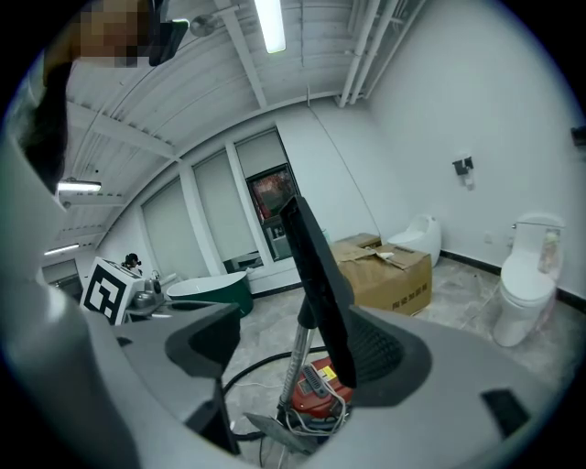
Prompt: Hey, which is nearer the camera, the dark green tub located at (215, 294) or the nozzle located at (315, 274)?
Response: The nozzle

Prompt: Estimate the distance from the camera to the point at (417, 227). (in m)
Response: Roughly 1.31 meters

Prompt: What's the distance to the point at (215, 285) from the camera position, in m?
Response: Roughly 1.78 meters

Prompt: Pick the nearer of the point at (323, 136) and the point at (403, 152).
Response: The point at (403, 152)

